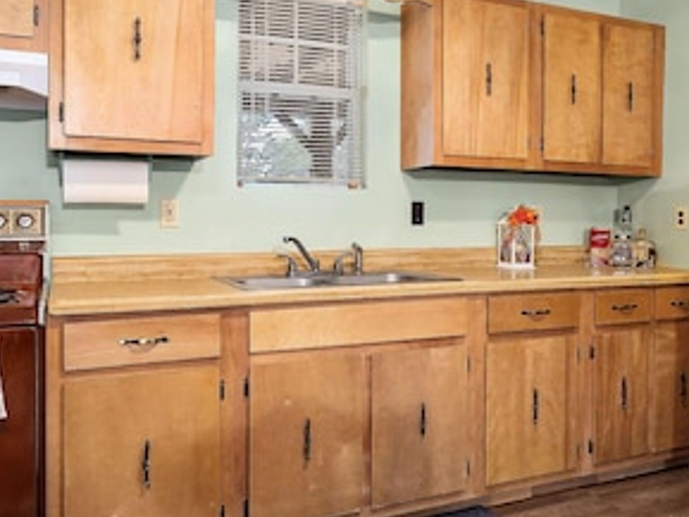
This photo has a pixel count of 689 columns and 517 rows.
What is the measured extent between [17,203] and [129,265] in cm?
46

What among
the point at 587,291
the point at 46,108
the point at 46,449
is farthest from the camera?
the point at 587,291

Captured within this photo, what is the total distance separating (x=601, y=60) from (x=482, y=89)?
2.46 feet

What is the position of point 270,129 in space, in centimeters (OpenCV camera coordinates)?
(-33, -58, 282)

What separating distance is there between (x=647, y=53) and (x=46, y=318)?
309 cm

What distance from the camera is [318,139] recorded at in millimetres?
2923

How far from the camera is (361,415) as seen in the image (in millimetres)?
2346

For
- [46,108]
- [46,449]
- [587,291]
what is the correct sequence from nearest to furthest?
[46,449], [46,108], [587,291]

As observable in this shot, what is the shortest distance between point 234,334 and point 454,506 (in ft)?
3.85

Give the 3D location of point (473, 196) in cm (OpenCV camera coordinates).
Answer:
(67, -33, 324)

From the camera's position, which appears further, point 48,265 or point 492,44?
point 492,44

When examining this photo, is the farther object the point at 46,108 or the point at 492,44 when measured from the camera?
the point at 492,44

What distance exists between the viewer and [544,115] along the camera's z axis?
3017mm

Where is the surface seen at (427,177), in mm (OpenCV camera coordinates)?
(419, -408, 3130)

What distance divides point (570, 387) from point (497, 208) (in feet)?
3.33

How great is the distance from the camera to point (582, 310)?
2725mm

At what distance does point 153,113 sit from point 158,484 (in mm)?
1263

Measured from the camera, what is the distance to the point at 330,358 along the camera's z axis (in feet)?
7.51

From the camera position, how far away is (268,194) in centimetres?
280

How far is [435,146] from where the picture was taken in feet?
9.25

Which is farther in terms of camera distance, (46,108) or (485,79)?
(485,79)

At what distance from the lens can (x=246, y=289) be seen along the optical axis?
2282mm

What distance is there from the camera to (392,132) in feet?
10.0
